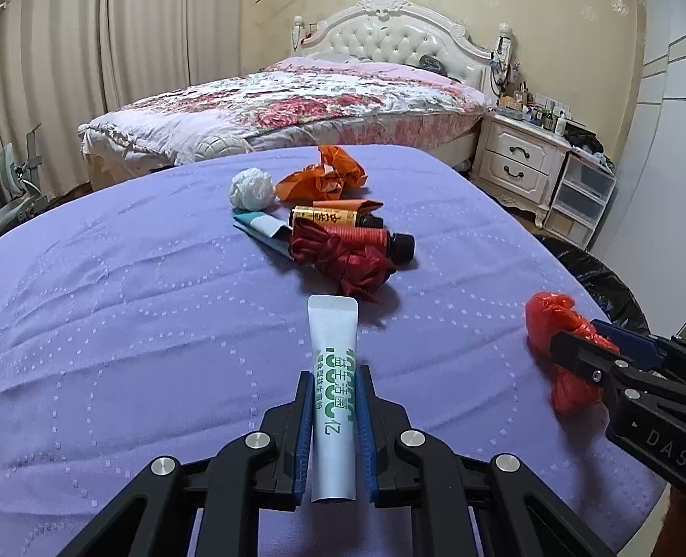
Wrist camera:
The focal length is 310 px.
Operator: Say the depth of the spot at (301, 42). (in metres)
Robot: 2.218 metres
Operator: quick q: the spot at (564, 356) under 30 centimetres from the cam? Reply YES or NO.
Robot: YES
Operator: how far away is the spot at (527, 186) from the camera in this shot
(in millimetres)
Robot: 1499 millimetres
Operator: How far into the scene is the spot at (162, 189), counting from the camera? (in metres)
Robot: 0.318 metres
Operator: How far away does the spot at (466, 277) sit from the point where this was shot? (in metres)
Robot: 0.212 metres
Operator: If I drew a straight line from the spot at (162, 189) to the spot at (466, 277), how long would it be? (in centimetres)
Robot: 34.0 centimetres
